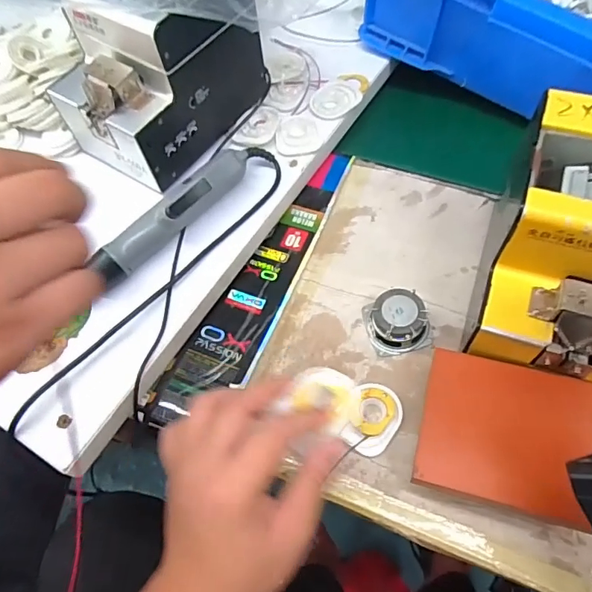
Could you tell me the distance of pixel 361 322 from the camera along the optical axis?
1.432 ft

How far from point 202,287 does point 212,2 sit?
0.808 ft

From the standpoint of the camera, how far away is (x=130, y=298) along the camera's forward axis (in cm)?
44.2

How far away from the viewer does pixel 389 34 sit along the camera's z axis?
55.3cm

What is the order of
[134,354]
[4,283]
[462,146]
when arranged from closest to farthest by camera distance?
[4,283] < [134,354] < [462,146]

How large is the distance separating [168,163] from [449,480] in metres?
0.380

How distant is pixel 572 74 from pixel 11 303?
0.514m

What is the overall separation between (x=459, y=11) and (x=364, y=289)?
0.302 metres

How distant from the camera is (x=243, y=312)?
0.452 m

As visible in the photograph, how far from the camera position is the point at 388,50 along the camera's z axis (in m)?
0.562

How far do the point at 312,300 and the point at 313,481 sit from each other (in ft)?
0.632

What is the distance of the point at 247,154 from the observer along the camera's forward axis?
0.469 metres

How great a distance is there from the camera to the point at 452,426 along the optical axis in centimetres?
34.5

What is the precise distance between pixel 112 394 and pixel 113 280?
0.104 metres

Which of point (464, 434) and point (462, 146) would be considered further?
point (462, 146)

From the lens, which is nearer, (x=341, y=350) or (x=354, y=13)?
(x=341, y=350)

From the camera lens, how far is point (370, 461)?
37.0cm

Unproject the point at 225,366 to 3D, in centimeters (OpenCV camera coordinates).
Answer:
(-6.3, 6.4, 42.1)

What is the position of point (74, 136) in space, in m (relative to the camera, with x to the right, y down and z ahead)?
(-0.239, -0.172, 0.512)

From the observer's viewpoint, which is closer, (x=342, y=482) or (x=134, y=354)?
(x=342, y=482)

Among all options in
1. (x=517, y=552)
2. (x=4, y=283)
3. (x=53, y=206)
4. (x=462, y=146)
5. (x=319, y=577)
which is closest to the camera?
(x=4, y=283)

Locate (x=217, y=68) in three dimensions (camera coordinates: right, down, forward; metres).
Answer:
(-0.077, -0.223, 0.468)

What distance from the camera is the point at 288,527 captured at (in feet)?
0.929
